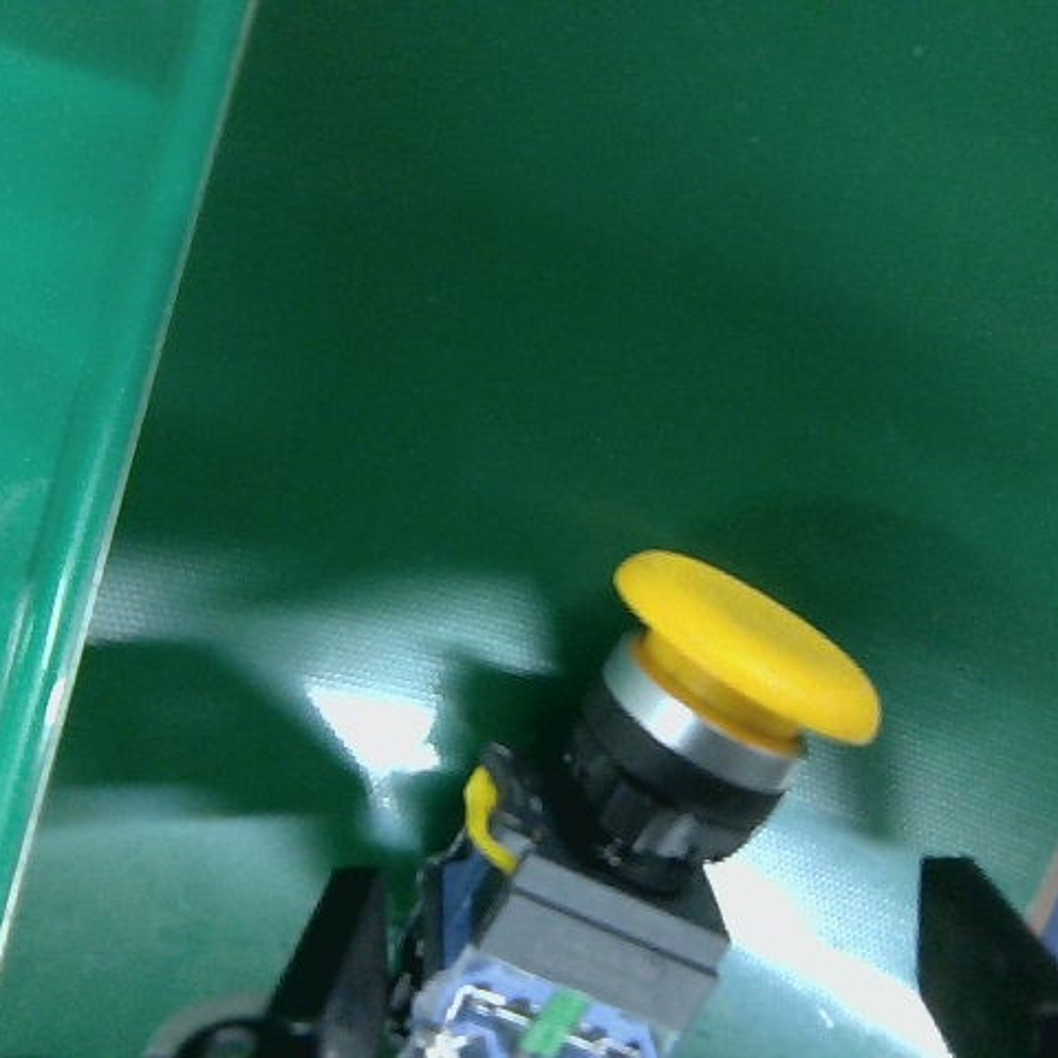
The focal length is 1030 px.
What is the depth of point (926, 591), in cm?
14.9
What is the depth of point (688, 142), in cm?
13.2
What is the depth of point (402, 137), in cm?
12.8
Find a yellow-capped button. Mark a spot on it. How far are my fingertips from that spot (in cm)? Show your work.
Where the fingertips would meet: pixel (648, 898), depth ≈ 16.0 cm
Yellow-capped button: pixel (737, 655), depth ≈ 12.7 cm
Forward = object depth - fingertip depth = 12.7 - 16.0 = -3.3 cm
Right of the fingertips ≈ 0.9 cm
Down from the fingertips ≈ -4.2 cm
Distance = sqrt(forward^2 + right^2 + down^2) = sqrt((-3.3)^2 + 0.9^2 + (-4.2)^2) = 5.4 cm
